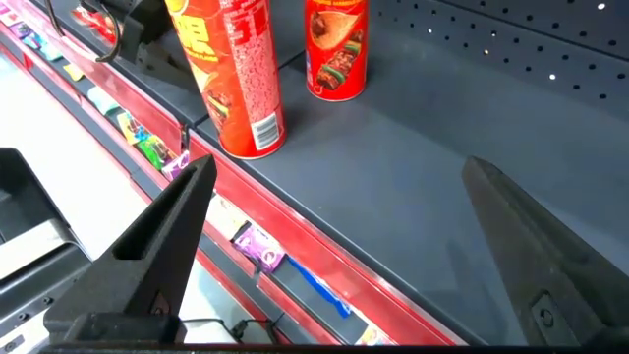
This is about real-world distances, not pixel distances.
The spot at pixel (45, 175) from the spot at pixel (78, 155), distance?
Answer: It comes to 15 centimeters.
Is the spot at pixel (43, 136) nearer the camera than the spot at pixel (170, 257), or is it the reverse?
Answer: The spot at pixel (170, 257), it seems.
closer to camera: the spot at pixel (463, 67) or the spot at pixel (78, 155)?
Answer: The spot at pixel (463, 67), I think.
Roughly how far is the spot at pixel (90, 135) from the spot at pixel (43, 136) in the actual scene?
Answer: Just about 28 centimeters.
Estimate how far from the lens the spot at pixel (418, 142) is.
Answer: I'd say 31 centimeters.
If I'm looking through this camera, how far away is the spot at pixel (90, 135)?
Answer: Approximately 149 centimeters.
